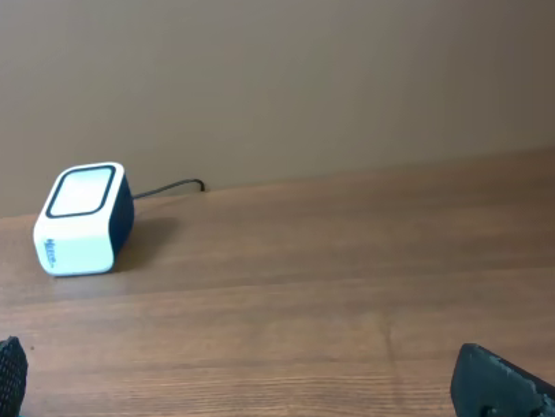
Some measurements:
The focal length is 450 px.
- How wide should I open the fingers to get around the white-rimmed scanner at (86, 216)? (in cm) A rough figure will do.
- Approx. 11 cm
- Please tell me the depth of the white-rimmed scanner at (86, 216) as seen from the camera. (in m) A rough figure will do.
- Approx. 0.48 m
